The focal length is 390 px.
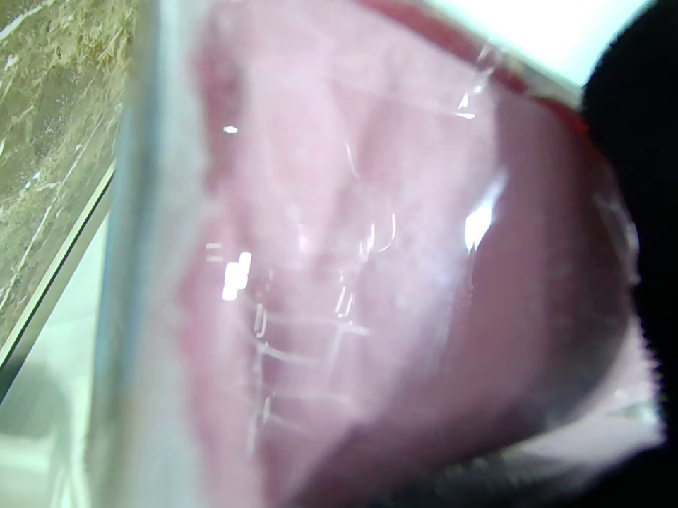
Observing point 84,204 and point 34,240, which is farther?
point 84,204

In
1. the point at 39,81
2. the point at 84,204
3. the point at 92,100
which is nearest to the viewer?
the point at 39,81

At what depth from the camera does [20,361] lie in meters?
0.491

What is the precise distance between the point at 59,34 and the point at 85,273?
0.356 meters

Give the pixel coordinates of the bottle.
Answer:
(360, 269)

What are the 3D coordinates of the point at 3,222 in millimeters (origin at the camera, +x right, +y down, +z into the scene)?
(-281, -27, 338)

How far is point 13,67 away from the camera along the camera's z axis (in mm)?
271

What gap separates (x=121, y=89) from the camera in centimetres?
44.9

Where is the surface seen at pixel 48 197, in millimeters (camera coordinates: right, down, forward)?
(-285, -56, 395)

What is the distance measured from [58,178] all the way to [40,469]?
35.0cm

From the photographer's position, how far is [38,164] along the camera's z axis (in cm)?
35.4

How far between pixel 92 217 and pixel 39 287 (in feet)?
0.375

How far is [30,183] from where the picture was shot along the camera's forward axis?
0.355m

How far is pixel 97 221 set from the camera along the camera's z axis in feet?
1.836

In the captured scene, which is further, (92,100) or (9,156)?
(92,100)

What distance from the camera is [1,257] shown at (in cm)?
36.0

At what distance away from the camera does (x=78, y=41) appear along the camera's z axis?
0.332 meters

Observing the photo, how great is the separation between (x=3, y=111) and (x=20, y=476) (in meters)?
0.426
